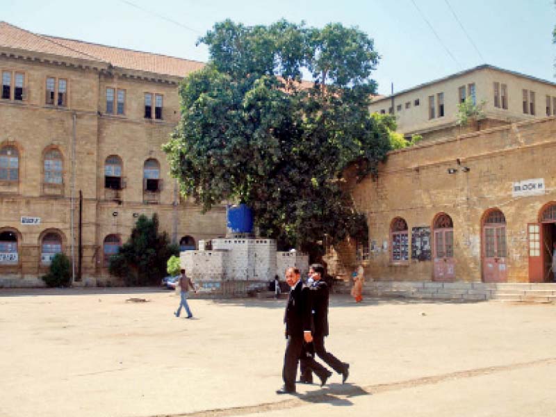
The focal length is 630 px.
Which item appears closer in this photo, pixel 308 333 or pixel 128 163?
pixel 308 333

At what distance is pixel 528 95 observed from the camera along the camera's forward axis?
4172 centimetres

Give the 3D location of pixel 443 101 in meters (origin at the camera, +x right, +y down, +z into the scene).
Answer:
(11.17, -7.19, 42.12)

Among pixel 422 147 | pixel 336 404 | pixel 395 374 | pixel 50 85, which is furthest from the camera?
pixel 50 85

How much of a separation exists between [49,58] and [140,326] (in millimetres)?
27232

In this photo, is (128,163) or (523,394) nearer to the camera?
(523,394)

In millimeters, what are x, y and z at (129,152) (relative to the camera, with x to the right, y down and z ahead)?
(-9577, -3611, 40344)

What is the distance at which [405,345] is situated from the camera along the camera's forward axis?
37.4 ft

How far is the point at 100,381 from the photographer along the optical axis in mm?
8188

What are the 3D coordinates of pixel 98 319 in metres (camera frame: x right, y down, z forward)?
(-4.87, 3.00, 16.94)

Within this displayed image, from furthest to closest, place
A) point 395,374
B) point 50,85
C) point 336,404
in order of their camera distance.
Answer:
point 50,85 → point 395,374 → point 336,404

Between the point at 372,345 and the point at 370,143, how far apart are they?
1815 cm

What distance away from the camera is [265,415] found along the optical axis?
6.64 meters

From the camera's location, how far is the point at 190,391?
25.0 feet

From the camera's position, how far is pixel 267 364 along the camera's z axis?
965 cm

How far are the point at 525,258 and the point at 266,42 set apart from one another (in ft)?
45.0

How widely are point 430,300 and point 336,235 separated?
21.6 feet

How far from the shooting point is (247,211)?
27391 millimetres

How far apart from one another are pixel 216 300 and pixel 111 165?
60.5 ft

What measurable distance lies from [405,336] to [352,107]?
645 inches

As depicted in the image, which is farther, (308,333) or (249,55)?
(249,55)

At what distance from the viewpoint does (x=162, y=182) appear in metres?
41.4

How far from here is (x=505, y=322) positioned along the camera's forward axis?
15008 millimetres
